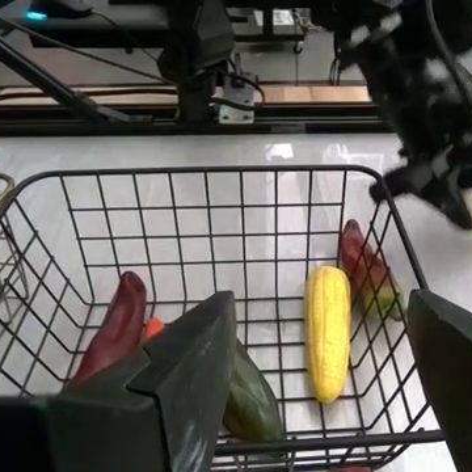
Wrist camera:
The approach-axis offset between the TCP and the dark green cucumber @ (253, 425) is 5.2 inches.
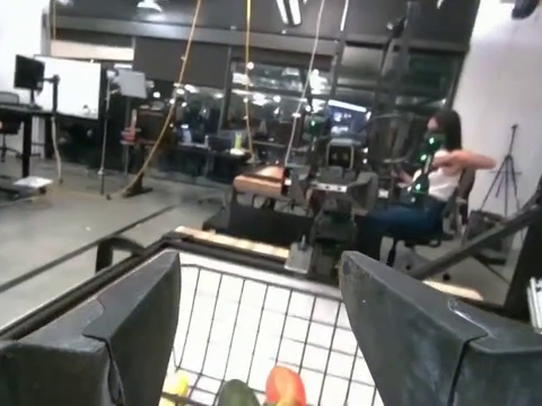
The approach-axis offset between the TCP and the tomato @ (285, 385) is 8.1 inches.
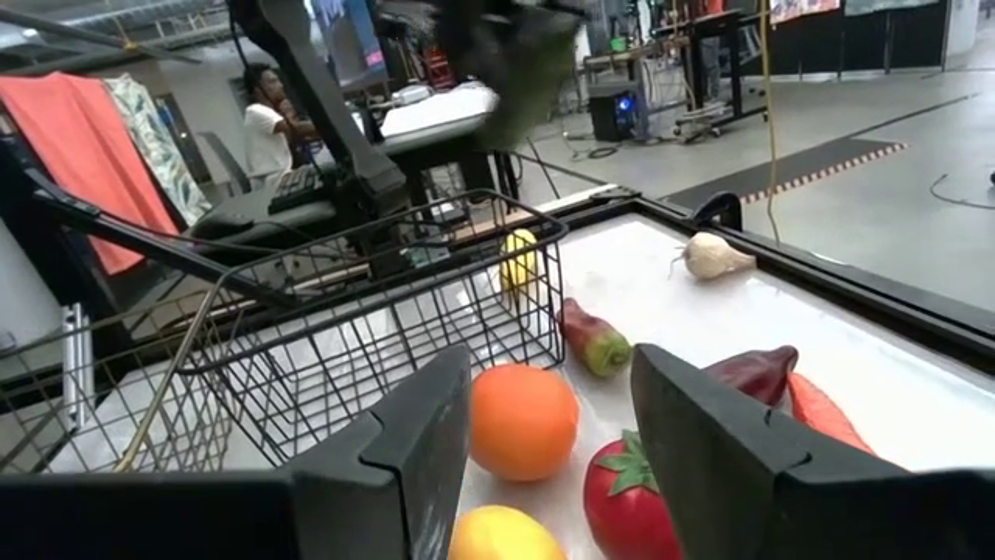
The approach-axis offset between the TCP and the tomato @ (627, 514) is 3.2 inches.
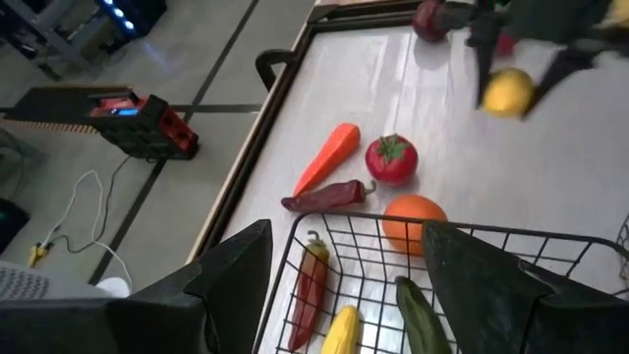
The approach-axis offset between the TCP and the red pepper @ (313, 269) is 9.2 inches.
